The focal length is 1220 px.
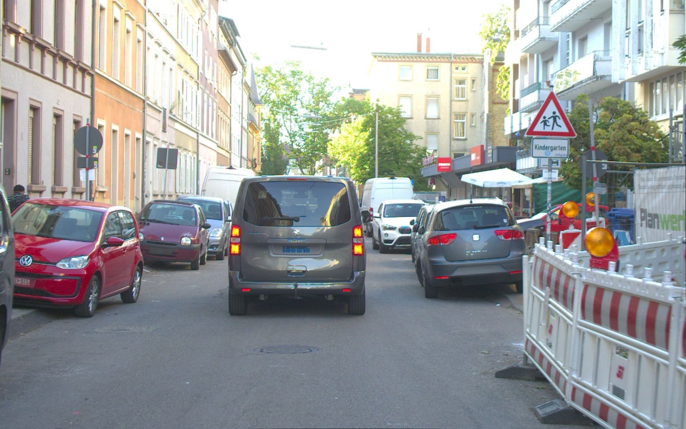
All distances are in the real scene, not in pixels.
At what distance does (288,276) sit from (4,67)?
1050 centimetres

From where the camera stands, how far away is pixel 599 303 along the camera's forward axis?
27.6ft

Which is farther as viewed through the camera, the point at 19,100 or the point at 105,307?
the point at 19,100

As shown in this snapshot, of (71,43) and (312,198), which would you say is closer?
(312,198)

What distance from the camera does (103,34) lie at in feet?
112

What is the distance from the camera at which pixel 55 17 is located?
28.3m

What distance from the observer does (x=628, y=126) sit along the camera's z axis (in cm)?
2556

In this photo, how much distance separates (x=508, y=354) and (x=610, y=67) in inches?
1205

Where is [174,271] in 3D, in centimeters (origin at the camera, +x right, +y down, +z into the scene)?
(-358, 132, 2628)

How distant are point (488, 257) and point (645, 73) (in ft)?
63.8

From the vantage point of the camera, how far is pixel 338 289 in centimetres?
1558

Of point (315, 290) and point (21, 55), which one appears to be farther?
point (21, 55)

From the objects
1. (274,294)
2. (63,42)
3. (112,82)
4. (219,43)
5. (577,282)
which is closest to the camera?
(577,282)

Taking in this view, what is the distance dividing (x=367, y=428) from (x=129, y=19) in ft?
105

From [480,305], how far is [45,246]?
22.3 ft

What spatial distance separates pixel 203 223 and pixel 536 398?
61.5 ft

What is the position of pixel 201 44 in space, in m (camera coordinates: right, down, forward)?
(-6.77, -7.99, 59.46)

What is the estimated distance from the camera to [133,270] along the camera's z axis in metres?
17.7

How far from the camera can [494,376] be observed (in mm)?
11135

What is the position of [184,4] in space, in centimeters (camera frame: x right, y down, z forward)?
(-683, -895, 5358)

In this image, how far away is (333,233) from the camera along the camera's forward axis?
15681 millimetres

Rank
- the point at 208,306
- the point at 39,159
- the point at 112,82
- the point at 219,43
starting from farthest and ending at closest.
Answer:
the point at 219,43
the point at 112,82
the point at 39,159
the point at 208,306

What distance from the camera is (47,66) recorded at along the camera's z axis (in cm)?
2744
